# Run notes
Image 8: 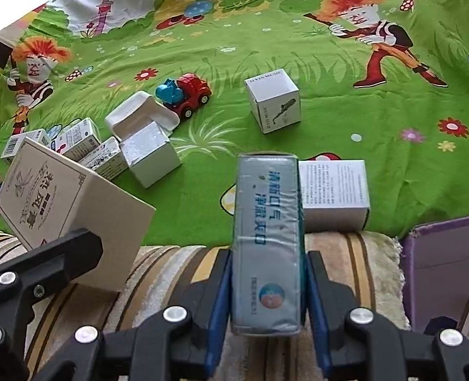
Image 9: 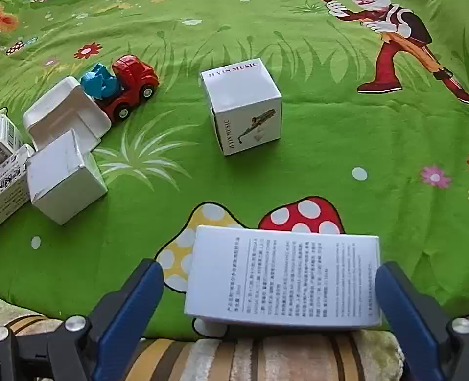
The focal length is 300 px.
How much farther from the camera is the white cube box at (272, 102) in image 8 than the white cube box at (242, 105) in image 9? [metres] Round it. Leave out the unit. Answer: 0.10
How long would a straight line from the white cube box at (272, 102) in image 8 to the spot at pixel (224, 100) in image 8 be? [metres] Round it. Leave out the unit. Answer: 0.09
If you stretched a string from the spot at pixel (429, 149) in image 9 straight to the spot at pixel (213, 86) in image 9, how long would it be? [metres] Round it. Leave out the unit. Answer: 0.15
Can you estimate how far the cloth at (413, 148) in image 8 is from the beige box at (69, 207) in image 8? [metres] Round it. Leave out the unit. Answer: 0.26
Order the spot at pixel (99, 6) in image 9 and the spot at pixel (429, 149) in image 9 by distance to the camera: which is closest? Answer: spot at pixel (429, 149) in image 9
